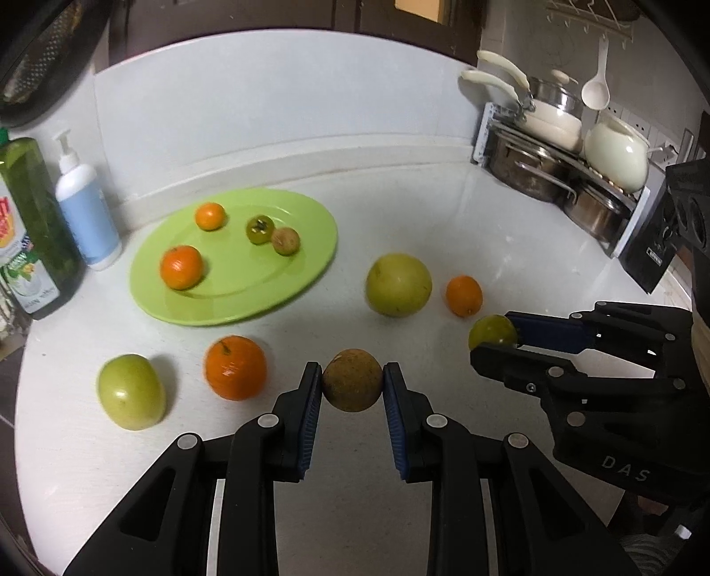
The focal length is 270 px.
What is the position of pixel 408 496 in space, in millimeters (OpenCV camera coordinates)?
(33, 112, 124)

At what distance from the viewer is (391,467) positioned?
13.7 cm

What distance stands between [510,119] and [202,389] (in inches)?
28.61

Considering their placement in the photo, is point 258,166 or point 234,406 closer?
point 234,406

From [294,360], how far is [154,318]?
13.7cm

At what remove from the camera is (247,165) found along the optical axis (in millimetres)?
337

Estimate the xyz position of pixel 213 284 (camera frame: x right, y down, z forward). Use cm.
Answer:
(-12.3, -1.5, 22.0)

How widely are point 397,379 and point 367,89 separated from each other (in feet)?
1.47

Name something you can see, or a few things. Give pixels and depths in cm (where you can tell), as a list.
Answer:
- round brown fruit [352,385]: 10.6 cm
- lime-green plate [301,275]: 21.8 cm
- green apple-like fruit [131,391]: 11.2 cm
- green dish-soap bottle [31,226]
- large yellow-green fruit [398,285]: 18.6 cm
- blue pump bottle [87,208]

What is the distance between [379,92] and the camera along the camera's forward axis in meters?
0.36

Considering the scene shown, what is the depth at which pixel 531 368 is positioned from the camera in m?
0.10

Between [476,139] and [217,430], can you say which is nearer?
[217,430]

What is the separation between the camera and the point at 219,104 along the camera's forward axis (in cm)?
26.1

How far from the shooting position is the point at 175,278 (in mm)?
196

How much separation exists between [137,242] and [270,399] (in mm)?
291

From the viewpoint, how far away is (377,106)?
0.38 m

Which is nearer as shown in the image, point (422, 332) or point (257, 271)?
point (422, 332)

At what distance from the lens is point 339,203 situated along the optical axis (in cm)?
34.3
